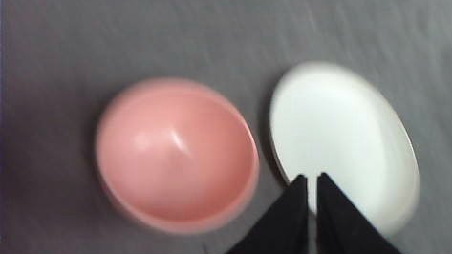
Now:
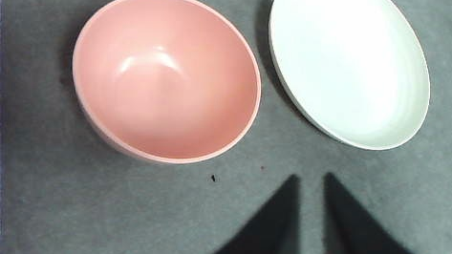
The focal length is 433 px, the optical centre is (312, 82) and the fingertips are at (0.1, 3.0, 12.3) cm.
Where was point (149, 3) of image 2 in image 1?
[168, 93]
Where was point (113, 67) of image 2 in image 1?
[130, 146]
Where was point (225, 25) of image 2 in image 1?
[230, 113]
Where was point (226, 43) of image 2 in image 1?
[229, 128]
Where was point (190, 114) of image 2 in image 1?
[193, 187]
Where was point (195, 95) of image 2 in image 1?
[198, 171]
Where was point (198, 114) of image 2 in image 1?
[199, 187]
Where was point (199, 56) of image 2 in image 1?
[205, 139]
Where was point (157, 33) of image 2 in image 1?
[171, 119]
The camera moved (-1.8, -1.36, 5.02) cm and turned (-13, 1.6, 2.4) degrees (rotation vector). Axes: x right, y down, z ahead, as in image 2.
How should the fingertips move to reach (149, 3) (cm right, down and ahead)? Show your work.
Match in image 1: (168, 93)
Lens distortion: small
With the camera's turn undone = (168, 93) rotated by (13, -1.6, -2.4) degrees = (150, 0)
Parallax in y = 0 - 3 = -3 px, too small to triangulate
Depth by eye: about 30.5 cm
Right of the camera = (x - centre x) * depth / focal length = (149 - 312) * 30.5 / 433 = -11.5 cm
Down from the camera = (y - centre y) * depth / focal length = (3 - 82) * 30.5 / 433 = -5.6 cm
Offset = (right, down, depth) - fingertips = (-11.5, -5.6, 30.5) - (0.1, 3.0, 12.3) = (-11.6, -8.6, 18.2) cm
If I closed now, would that point be between the fingertips? no
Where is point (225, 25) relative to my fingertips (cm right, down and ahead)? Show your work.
Match in image 1: (230, 113)
Lens distortion: small
With the camera's turn undone = (230, 113) rotated by (13, -1.6, -2.4) degrees = (216, 18)
Parallax in x = 216 - 225 = -9 px, too small to triangulate
Depth by eye: about 33.5 cm
Right of the camera = (x - centre x) * depth / focal length = (225 - 312) * 33.5 / 433 = -6.7 cm
Down from the camera = (y - centre y) * depth / focal length = (25 - 82) * 33.5 / 433 = -4.4 cm
Offset = (right, down, depth) - fingertips = (-6.7, -4.4, 33.5) - (0.1, 3.0, 12.3) = (-6.8, -7.4, 21.2) cm
If I closed now, would that point be between the fingertips? no
